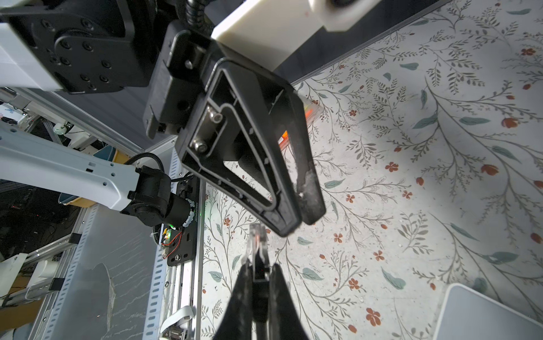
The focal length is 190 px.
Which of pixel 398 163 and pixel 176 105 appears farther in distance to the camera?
pixel 398 163

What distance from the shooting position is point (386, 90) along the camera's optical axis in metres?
0.37

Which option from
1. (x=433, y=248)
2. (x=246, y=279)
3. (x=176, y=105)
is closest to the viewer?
(x=246, y=279)

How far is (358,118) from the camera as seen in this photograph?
14.52 inches

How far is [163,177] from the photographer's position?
378 mm

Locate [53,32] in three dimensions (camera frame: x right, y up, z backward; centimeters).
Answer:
(-14.4, 8.7, -13.2)

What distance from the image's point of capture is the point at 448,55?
0.34 m

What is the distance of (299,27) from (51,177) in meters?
0.37

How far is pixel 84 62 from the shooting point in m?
0.14

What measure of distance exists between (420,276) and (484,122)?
0.23m

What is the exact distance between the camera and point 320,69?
489mm

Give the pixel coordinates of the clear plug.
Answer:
[256, 238]

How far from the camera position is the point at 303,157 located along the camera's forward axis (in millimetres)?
115

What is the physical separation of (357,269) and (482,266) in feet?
0.42

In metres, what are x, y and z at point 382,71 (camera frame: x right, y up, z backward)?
(0.249, 0.182, -0.393)

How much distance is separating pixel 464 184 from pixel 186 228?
486 millimetres

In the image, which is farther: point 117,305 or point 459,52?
point 117,305

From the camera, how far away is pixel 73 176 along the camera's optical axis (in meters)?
0.28
